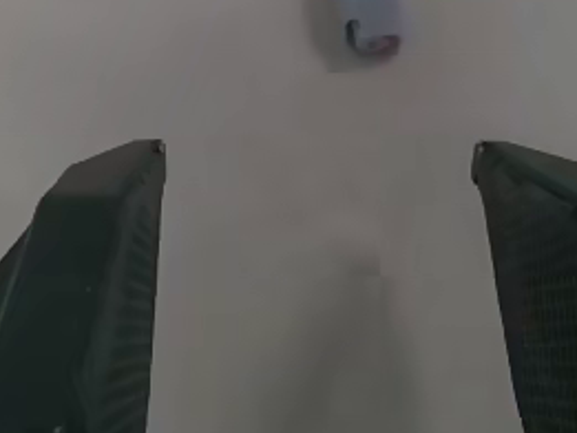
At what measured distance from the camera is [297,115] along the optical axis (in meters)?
0.127

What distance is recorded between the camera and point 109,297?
0.228 feet

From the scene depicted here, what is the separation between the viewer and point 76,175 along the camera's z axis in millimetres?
85

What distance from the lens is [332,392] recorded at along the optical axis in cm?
10.8

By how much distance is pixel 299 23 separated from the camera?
0.438ft

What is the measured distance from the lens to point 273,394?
0.108m

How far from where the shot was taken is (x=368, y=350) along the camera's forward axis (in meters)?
0.111

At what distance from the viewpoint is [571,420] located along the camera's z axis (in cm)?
7.8

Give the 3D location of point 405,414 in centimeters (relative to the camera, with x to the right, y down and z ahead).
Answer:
(1.4, 2.3, 10.7)

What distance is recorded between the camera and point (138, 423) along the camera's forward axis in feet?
0.270
